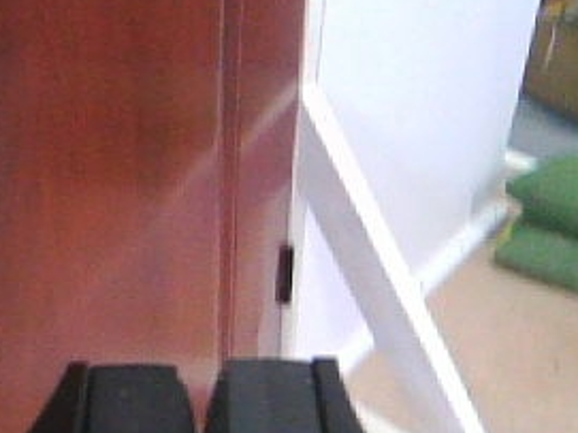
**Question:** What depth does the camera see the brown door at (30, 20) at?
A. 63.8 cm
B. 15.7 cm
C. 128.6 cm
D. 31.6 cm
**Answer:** A.

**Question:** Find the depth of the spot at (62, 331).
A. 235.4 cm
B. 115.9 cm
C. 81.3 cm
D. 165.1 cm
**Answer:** C.

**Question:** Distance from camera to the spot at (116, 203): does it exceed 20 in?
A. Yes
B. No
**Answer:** A.

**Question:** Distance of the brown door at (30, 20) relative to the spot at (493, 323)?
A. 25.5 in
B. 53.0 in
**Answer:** B.

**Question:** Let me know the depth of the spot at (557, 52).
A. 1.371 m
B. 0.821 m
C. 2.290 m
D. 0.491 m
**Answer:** C.

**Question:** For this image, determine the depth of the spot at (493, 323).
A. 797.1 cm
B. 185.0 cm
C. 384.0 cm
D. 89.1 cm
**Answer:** B.

